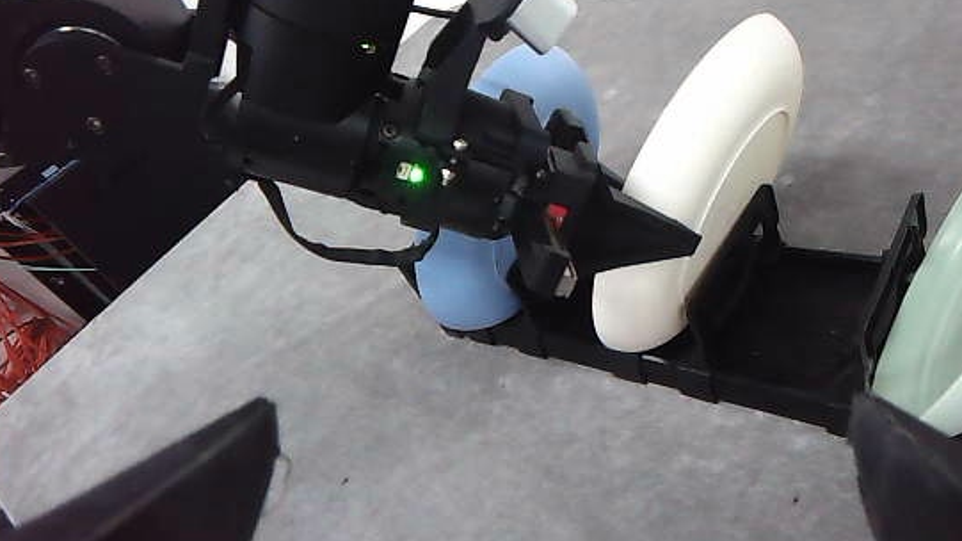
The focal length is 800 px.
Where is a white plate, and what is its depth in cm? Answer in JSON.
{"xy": [717, 141], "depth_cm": 36.6}
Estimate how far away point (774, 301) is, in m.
0.506
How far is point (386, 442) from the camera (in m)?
0.553
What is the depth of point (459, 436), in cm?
53.0
